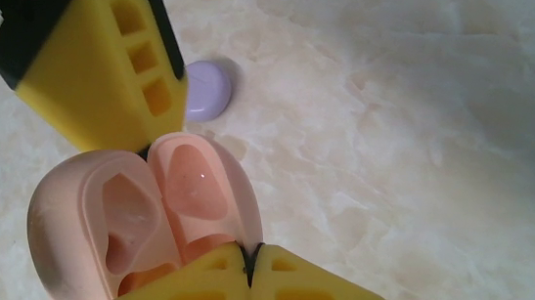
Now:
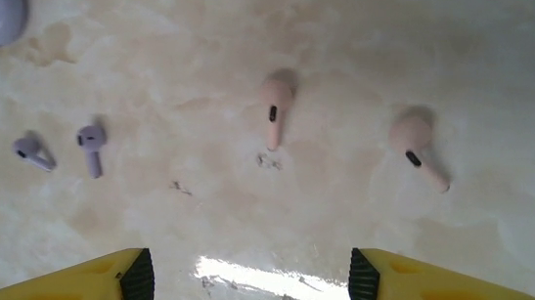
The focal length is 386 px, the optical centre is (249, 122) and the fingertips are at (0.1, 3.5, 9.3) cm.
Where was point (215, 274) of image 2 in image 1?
out of view
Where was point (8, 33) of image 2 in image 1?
[209, 114]
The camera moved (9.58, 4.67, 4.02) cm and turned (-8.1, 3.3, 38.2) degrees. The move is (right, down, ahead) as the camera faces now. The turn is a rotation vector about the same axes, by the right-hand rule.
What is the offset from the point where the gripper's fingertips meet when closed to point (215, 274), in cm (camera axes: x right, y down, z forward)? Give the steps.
Match in image 1: out of view, so can't triangulate
Depth by eye ≈ 20.5 cm
Right of the camera = (x - centre x) × depth / focal length = (215 - 249) × 20.5 / 386 = -1.8 cm
Down from the camera = (y - centre y) × depth / focal length = (274 - 122) × 20.5 / 386 = 8.1 cm
Offset = (right, down, depth) - fingertips = (-1.8, 8.1, 20.5) - (0.1, 3.5, 9.3) = (-1.9, 4.6, 11.2) cm
Between the fingers? no
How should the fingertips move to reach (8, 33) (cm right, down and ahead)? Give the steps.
Match in image 1: (209, 114)
Lens distortion: small
Without the rotation = (209, 114) rotated by (8.1, -3.3, -38.2) degrees = (174, 97)
Shift in x = 174 - 8 = 166 px
Pixels from centre = 174 - 249 = -75 px
Depth = (focal length × move right - pixels from centre × move ahead) / shift = (386 × 9.58 - (-75) × 4.02) / 166 = (3697.88 - (-301.5)) / 166 = 3999.38 / 166 = 24.1 cm
Right of the camera ≈ -15.3 cm
Down from the camera ≈ -5.6 cm
Offset = (right, down, depth) - fingertips = (-15.3, -5.6, 24.1) - (0.1, 3.5, 9.3) = (-15.4, -9.1, 14.8) cm
Between the fingers? no
